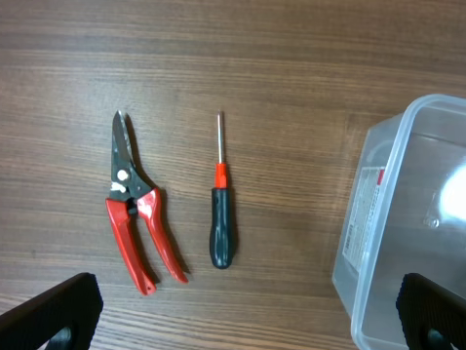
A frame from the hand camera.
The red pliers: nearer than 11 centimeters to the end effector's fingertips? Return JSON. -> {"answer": false}
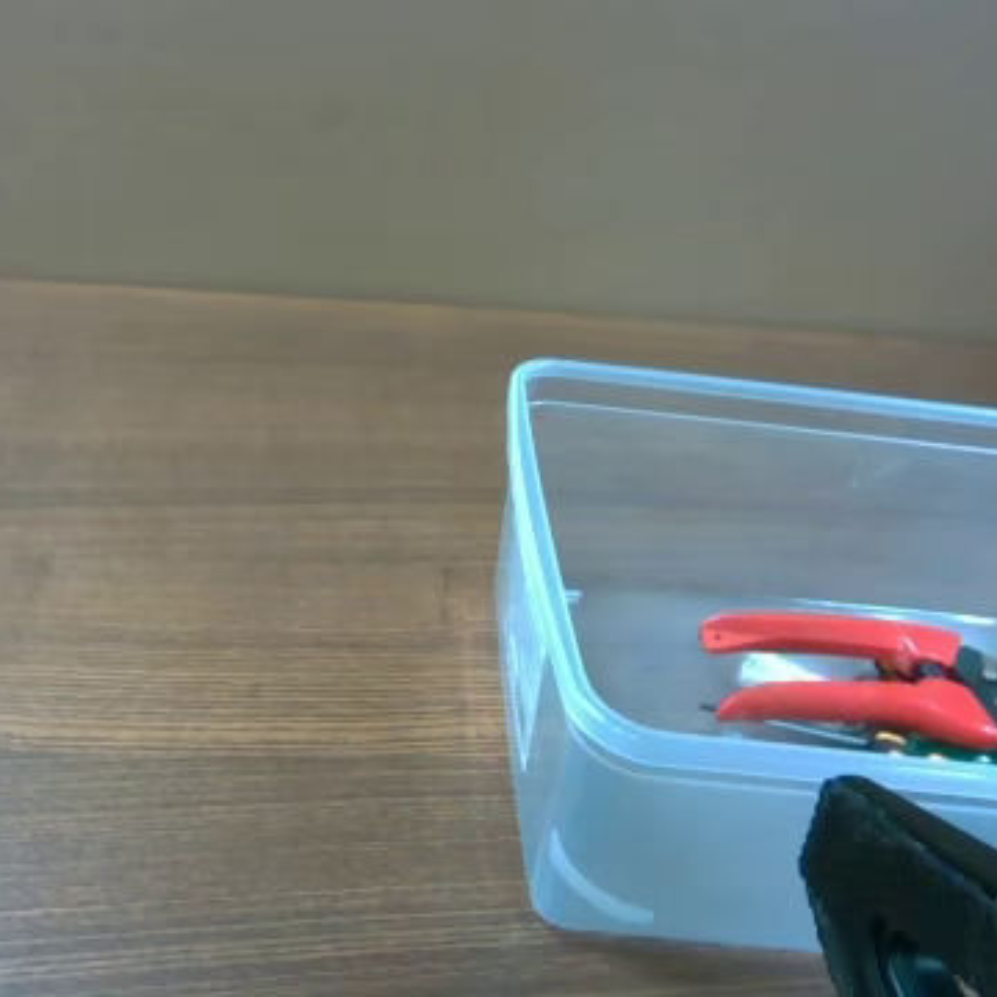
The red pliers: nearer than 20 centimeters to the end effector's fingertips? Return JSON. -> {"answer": false}
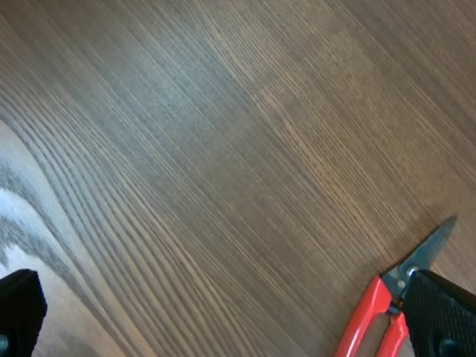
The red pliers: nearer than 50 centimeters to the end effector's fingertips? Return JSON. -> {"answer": true}
